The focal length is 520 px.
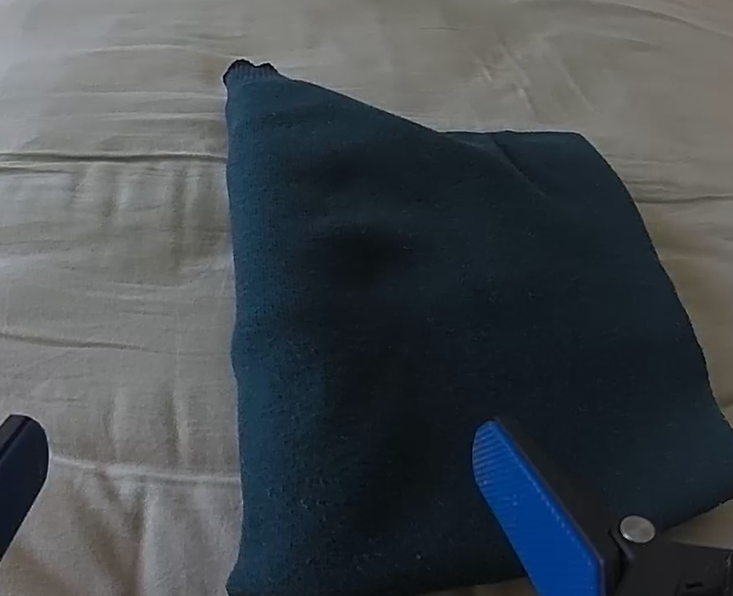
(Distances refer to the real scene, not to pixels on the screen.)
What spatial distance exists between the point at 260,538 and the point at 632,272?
21.4cm

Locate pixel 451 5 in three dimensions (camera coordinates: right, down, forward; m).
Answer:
(0.108, -0.318, 0.509)

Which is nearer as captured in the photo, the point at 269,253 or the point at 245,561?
the point at 245,561

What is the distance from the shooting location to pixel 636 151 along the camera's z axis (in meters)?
0.388

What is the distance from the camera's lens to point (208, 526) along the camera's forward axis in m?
0.183

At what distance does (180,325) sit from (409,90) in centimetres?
26.5

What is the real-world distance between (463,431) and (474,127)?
256 millimetres

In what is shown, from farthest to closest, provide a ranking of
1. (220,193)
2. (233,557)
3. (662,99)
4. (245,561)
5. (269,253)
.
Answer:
(662,99) → (220,193) → (269,253) → (233,557) → (245,561)

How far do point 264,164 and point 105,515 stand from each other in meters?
0.173

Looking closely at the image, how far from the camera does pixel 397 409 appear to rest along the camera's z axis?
0.603 ft

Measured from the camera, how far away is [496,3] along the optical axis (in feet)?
1.752

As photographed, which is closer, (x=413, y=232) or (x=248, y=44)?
(x=413, y=232)

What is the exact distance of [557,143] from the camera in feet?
1.025

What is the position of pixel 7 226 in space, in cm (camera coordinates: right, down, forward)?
(-20.4, -3.9, 24.4)

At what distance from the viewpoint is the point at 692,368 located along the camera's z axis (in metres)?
0.217

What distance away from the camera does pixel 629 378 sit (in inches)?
8.30

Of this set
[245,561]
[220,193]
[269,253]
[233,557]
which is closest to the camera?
[245,561]

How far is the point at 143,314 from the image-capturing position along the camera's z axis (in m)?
0.233

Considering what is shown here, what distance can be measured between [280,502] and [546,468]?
96 mm

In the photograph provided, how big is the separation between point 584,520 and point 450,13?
535mm

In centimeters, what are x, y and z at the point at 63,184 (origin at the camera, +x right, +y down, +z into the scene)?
(-18.1, -6.8, 27.0)

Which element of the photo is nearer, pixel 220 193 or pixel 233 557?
pixel 233 557

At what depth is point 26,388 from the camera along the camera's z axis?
0.645ft
